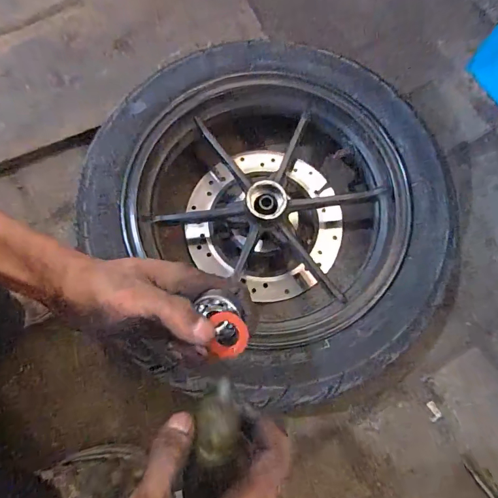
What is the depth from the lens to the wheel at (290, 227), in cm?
47.1
